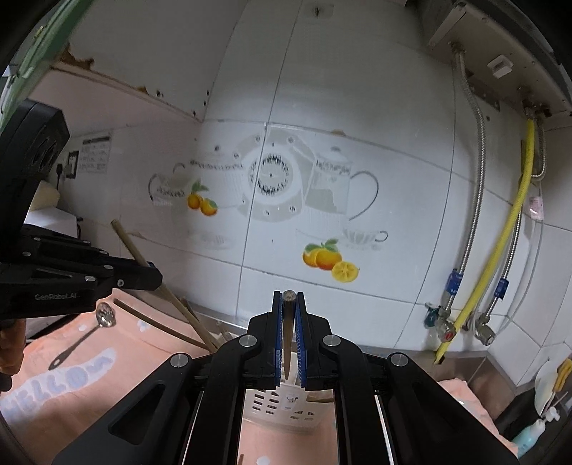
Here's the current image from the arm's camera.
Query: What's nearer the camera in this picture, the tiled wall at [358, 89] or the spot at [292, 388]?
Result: the spot at [292, 388]
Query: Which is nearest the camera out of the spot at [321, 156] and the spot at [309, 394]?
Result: the spot at [309, 394]
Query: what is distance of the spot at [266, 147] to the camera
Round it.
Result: 0.33 m
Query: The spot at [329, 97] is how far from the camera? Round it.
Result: 0.30 m
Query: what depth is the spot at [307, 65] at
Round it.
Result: 0.29 m
